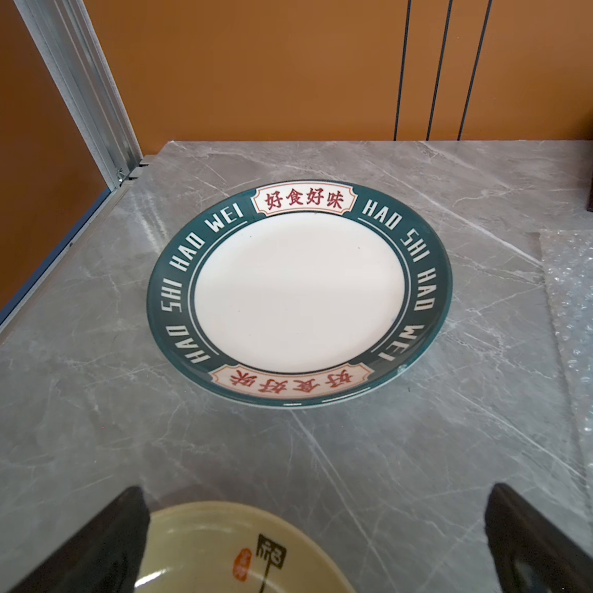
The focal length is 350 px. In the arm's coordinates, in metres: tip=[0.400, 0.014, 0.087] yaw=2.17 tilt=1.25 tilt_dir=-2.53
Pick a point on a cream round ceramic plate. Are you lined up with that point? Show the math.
Cream round ceramic plate: at (219, 561)
Where the gripper would land, going straight down: (323, 553)
Offset right in the image ≈ -0.043 m
Offset up in the image ≈ -0.001 m
Image right, in the arm's axes = (cos(yaw), sin(yaw)) = (cos(2.17), sin(2.17)) = (-0.564, 0.826)
Image up, in the arm's axes = (-sin(yaw), cos(yaw)) = (-0.826, -0.564)
Move = offset right × image right + offset up × image up = -0.043 × (-0.564, 0.826) + (-0.001) × (-0.826, -0.564) = (0.025, -0.035) m
Goal = tip + move = (0.400, 0.014) + (0.025, -0.035) = (0.425, -0.021) m
Length of the move = √(0.025² + (-0.035)²) = 0.043 m
Lined up (within 0.02 m)? 0.043 ≥ 0.02, so no
